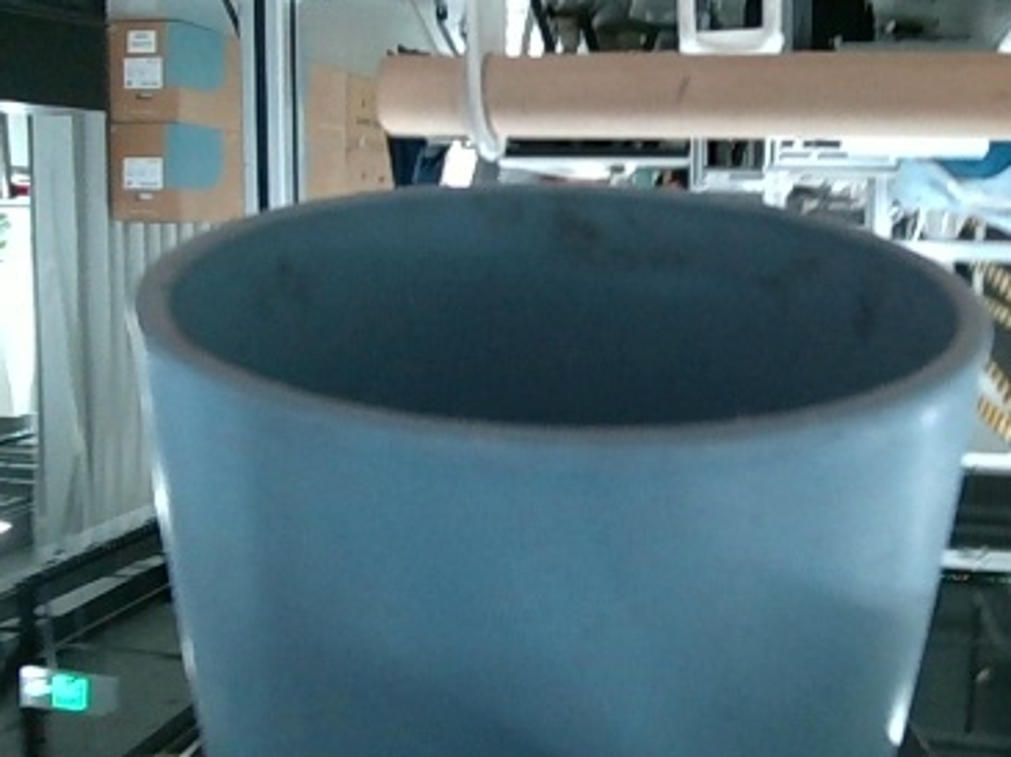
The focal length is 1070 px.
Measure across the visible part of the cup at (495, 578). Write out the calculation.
Real size ≈ 7.1 cm
Endpoints: (175, 578), (937, 578)
Size in the image = 937 − 175 = 762 px
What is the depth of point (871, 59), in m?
0.168
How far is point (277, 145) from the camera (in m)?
0.877
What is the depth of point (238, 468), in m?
0.086
